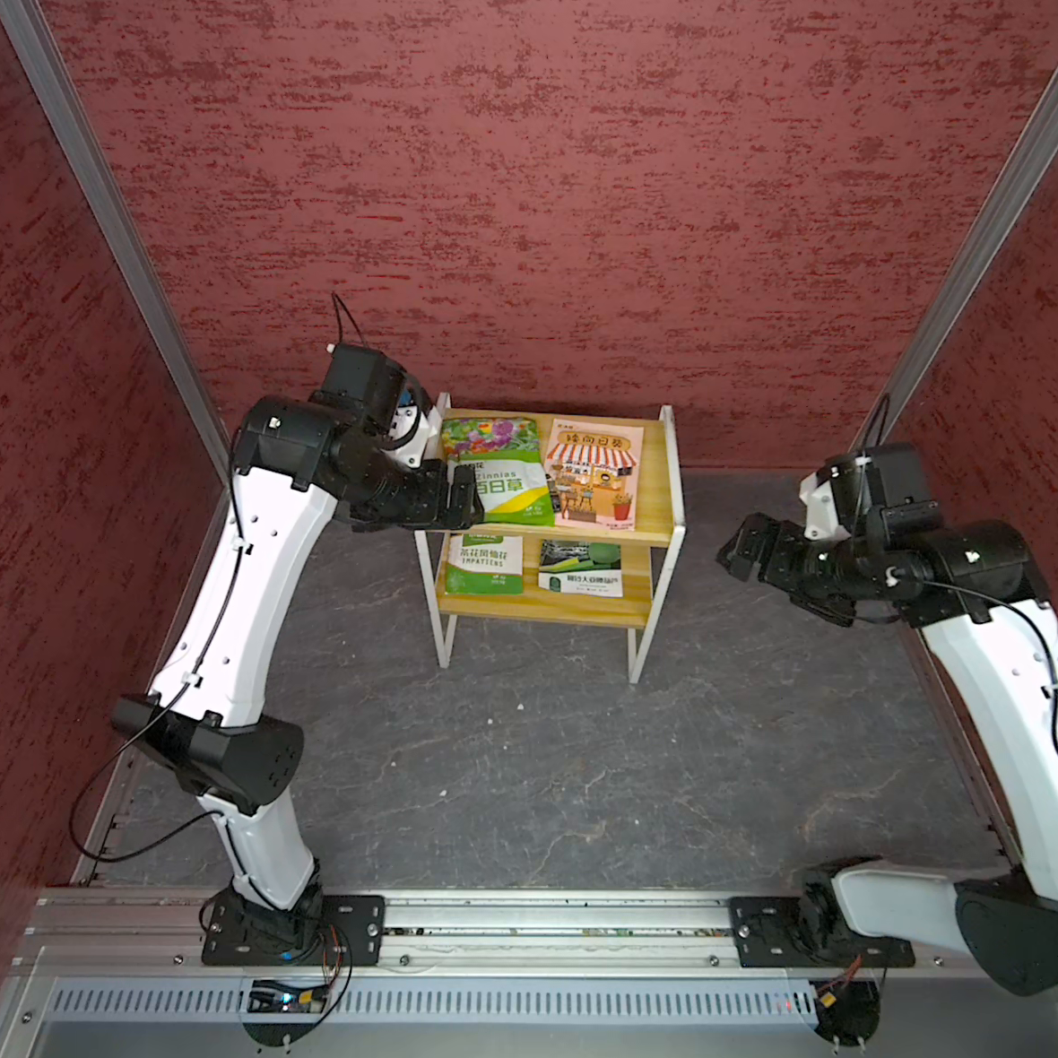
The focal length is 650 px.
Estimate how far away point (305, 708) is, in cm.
93.0
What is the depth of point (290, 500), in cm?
46.5
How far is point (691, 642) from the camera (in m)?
1.007
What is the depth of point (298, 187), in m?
0.865
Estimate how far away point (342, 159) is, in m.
0.838
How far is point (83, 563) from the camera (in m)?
0.847
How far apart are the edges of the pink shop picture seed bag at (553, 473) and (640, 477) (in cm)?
10.2
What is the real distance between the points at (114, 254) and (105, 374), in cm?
17.5
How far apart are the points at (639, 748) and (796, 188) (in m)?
0.788
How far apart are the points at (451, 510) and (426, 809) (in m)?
0.438
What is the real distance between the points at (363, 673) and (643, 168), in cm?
79.8
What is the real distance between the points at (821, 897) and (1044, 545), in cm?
53.0
